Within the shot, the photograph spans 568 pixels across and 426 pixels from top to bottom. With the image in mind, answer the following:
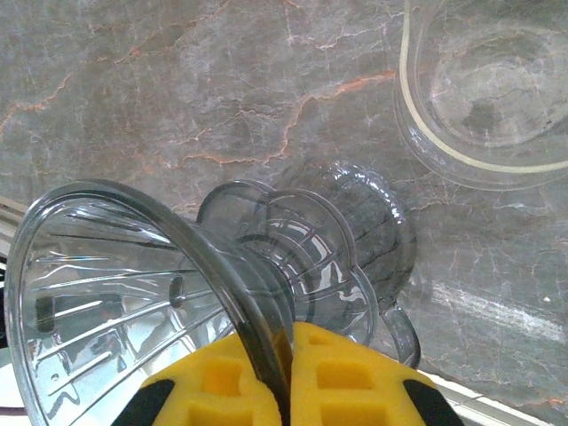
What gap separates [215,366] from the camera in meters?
0.07

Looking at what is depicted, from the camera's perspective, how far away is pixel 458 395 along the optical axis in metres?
0.23

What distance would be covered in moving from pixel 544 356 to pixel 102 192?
24.6 cm

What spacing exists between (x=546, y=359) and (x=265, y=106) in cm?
24.0

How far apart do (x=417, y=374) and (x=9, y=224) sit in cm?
54.4

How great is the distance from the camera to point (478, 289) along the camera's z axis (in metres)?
0.21

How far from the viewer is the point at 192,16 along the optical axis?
10.53 inches

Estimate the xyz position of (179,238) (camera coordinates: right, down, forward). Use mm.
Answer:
(-23, 6, 75)

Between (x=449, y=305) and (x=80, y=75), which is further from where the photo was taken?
(x=80, y=75)

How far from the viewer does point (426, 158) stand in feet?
0.69

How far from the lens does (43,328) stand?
13.9 cm

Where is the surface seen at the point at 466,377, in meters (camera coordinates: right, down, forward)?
(0.117, 0.109, 0.224)

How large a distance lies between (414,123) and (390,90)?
0.084ft

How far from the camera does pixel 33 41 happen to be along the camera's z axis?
35.8 cm

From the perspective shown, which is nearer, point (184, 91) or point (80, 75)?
point (184, 91)

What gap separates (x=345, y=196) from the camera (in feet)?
0.78

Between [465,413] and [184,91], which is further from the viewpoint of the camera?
[184,91]
